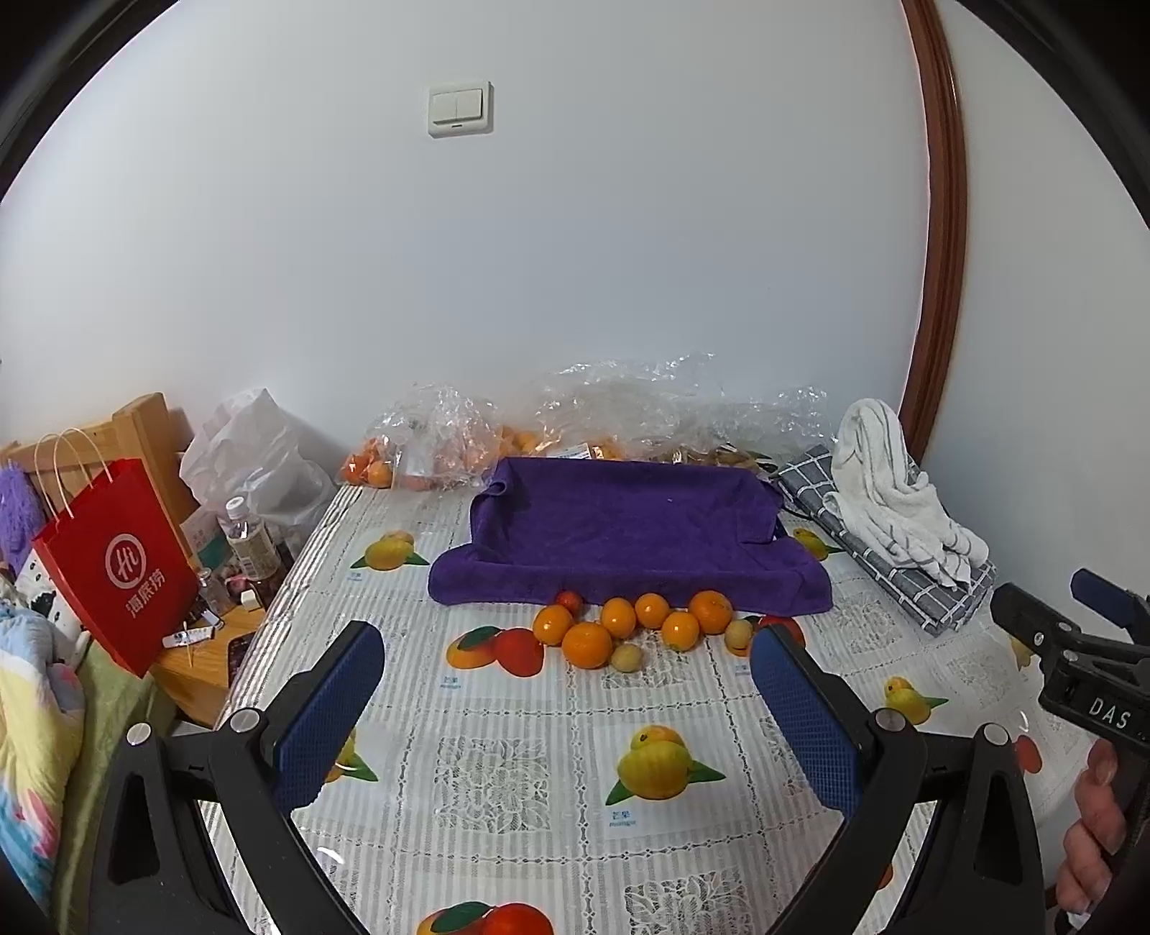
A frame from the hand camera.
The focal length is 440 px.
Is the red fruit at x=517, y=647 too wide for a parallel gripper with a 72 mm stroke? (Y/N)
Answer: N
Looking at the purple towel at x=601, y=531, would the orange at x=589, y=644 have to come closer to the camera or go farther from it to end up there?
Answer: farther
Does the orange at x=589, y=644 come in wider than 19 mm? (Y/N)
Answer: Y
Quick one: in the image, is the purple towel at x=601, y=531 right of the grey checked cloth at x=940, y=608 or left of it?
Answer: left
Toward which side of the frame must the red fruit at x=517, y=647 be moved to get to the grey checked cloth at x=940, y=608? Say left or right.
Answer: right
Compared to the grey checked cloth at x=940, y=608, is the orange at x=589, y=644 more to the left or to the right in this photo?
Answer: left
